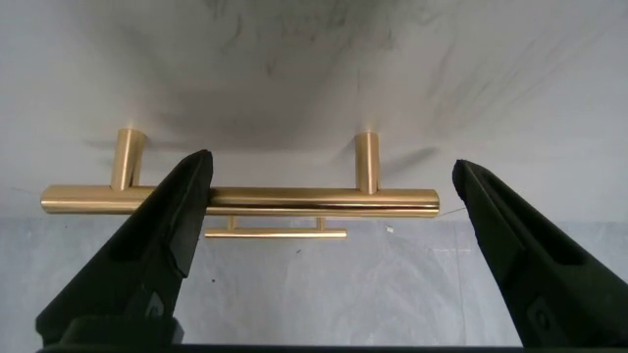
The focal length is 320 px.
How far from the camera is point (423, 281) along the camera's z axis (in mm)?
515

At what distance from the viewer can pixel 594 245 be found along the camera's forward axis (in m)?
0.541

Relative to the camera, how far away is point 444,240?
530 mm

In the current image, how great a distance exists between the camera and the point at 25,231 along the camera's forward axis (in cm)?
51.2

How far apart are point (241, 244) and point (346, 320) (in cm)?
20.2

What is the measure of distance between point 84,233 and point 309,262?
0.360 m

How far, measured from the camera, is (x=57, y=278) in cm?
49.6

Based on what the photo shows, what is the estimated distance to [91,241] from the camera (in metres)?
0.506

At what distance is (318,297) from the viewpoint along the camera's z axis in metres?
0.503

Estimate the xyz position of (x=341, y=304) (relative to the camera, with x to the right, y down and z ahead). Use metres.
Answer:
(0.047, 0.198, 0.502)

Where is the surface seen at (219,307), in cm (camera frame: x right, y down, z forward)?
(-14.2, 19.9, 49.4)

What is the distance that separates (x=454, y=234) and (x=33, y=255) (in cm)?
67.5

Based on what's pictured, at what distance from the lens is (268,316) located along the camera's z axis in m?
0.494

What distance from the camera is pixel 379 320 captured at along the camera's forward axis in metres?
0.499

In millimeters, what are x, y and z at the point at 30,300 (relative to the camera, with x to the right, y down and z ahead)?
(-428, 187, 490)

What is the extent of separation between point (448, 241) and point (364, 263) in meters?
0.146

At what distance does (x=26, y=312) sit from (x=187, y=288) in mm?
241

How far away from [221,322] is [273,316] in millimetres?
79
